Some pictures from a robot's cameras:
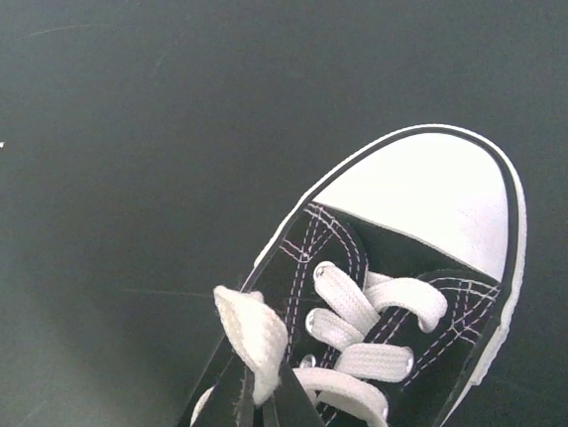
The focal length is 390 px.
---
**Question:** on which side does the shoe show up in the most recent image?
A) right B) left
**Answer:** A

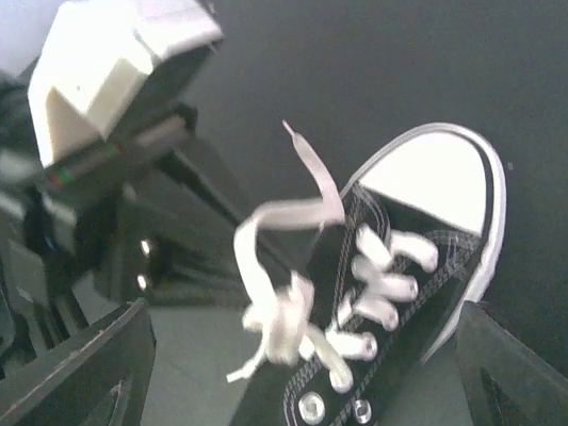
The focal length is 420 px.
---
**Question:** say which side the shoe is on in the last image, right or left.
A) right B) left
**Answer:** A

